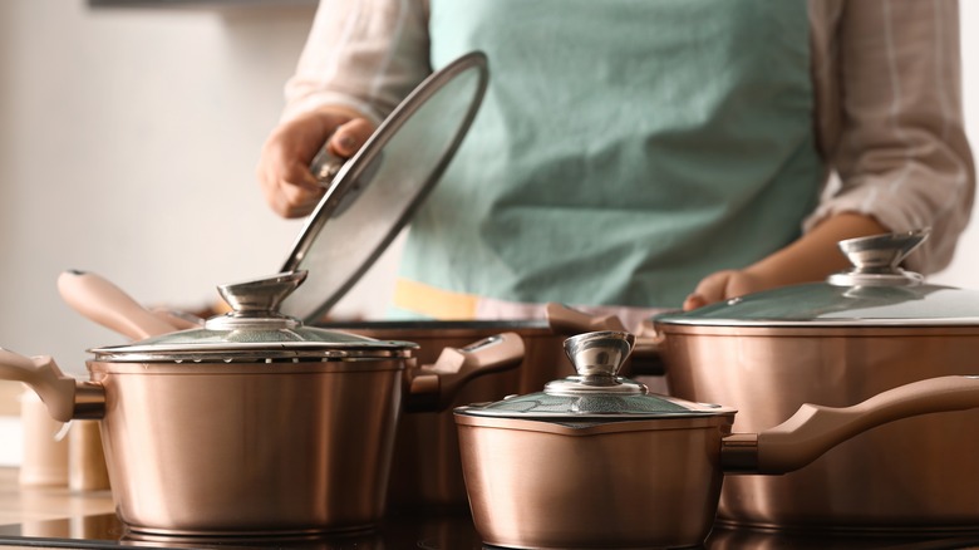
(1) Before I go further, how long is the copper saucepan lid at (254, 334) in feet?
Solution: 0.6 feet
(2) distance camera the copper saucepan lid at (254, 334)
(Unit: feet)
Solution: 4.0 feet
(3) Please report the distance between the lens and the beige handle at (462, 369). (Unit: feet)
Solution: 4.3 feet
